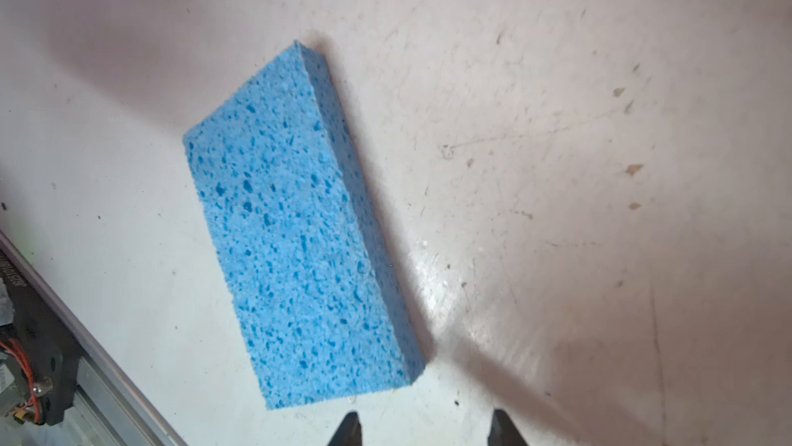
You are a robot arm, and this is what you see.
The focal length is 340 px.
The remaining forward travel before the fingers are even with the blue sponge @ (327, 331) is 3.8 cm.
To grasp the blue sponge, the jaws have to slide left.
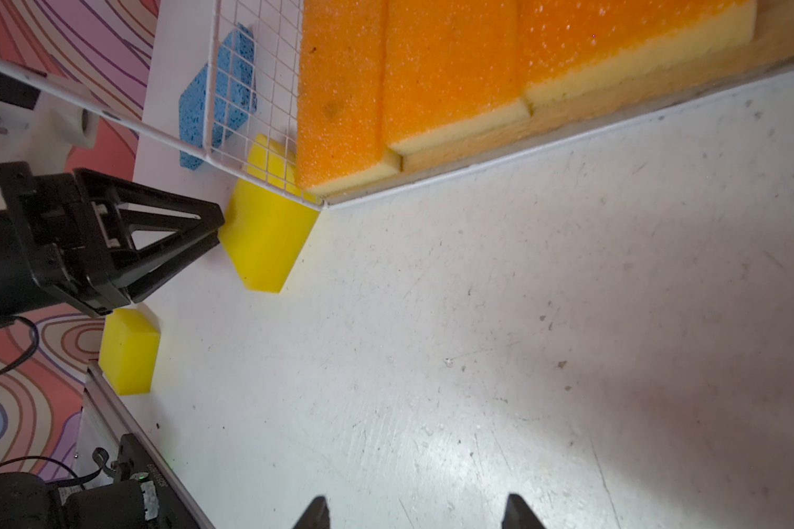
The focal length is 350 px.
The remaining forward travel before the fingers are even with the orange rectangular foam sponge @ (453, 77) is 12.0 cm.
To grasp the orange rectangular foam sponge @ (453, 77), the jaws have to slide right.
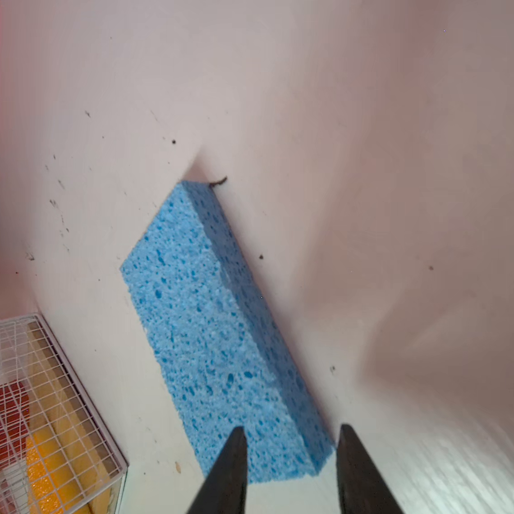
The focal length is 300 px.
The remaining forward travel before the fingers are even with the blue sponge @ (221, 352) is 3.8 cm.
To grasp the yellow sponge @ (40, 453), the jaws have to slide left.
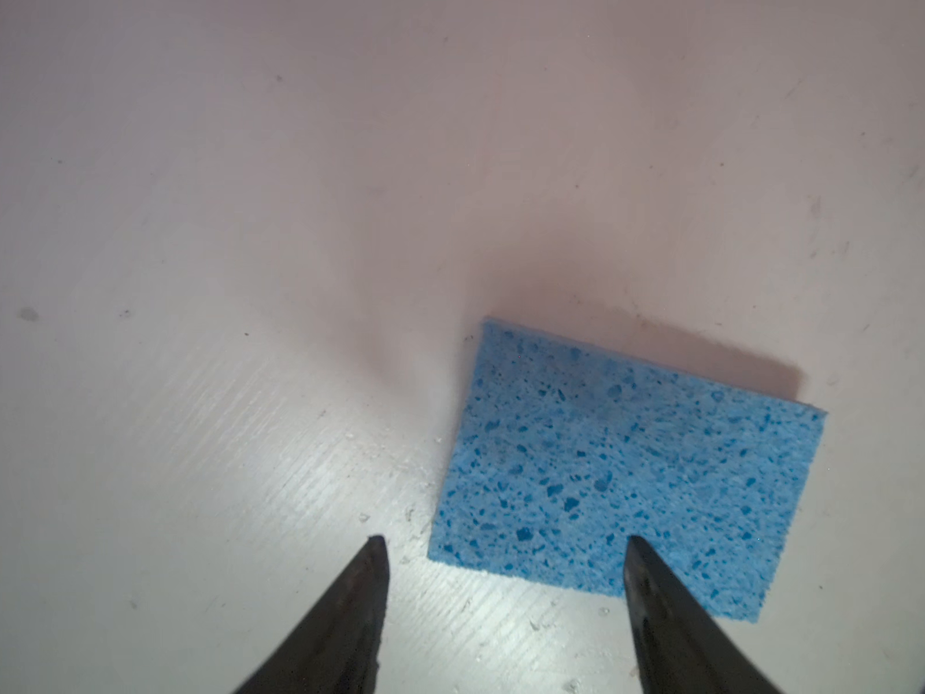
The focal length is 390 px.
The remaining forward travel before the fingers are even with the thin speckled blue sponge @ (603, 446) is 3.7 cm.
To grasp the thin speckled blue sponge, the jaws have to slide right.
